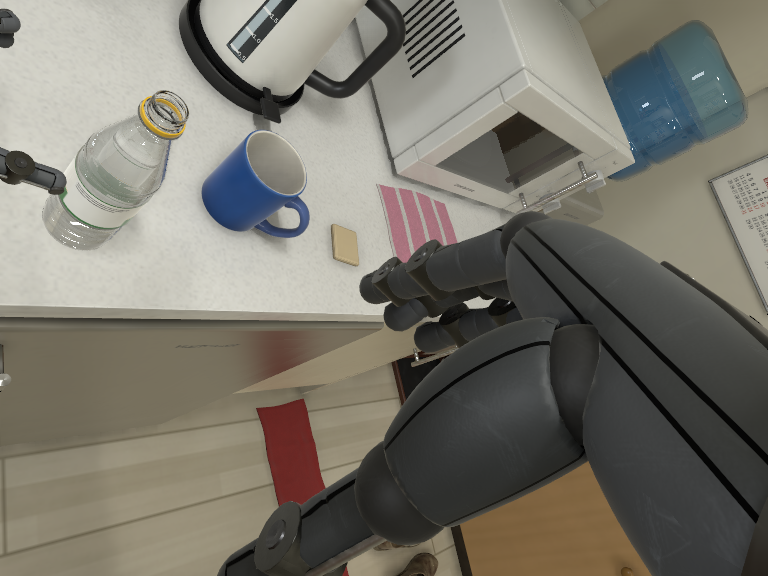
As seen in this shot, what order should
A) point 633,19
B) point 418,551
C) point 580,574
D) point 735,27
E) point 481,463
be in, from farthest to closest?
point 418,551
point 580,574
point 735,27
point 633,19
point 481,463

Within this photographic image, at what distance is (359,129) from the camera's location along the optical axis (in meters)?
0.866

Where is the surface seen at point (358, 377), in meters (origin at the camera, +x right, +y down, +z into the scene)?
(-0.095, 0.332, 1.944)

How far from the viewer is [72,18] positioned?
549 mm

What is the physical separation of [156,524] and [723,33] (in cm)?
189.2

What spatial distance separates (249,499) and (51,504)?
494 millimetres

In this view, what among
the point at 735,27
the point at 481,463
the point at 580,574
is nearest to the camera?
the point at 481,463

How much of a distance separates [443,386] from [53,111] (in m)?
0.557

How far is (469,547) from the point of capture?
1882mm

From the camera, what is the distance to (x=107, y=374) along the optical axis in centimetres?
70.3

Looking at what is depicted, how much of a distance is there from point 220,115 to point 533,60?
45.2 centimetres

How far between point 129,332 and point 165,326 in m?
0.037

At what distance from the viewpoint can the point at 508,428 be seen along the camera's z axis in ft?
0.253

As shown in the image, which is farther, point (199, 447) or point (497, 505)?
point (199, 447)

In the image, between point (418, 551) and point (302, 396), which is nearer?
point (302, 396)

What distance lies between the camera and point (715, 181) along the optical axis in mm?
1751

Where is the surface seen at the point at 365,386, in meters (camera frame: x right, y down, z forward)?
(-0.069, 0.368, 1.953)

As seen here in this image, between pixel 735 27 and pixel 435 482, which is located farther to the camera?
pixel 735 27

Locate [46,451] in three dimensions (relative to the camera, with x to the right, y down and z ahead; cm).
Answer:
(-75.4, 36.5, 116.9)

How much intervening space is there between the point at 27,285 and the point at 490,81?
630 millimetres

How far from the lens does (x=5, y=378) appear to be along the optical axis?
47.5 centimetres

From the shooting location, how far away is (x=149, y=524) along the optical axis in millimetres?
1266

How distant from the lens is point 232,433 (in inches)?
59.23
